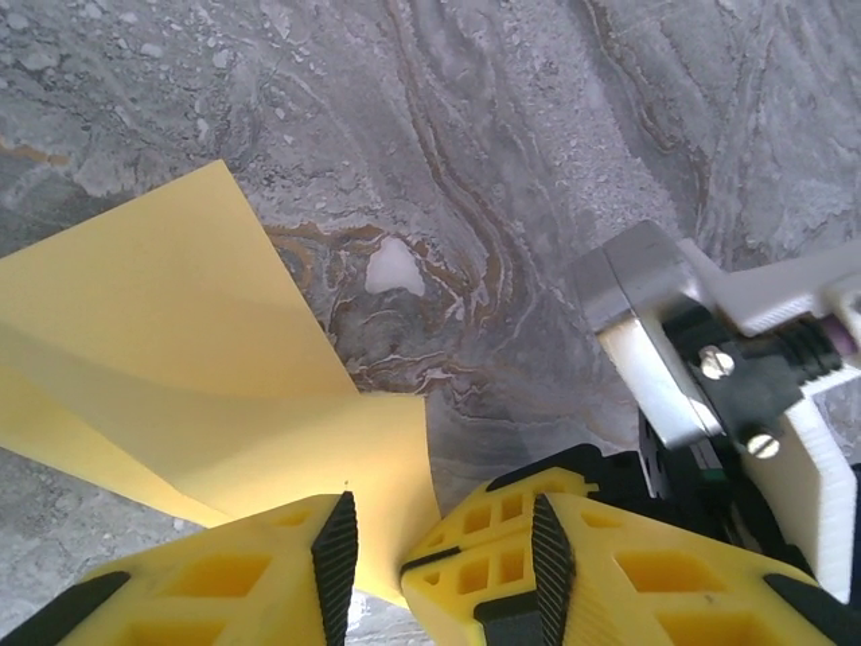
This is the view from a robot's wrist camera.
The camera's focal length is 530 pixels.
camera-to-paper at (x=171, y=373) distance (m): 0.126
TCP correction for the paper at (x=171, y=373) (m): left: 0.065 and up: 0.007
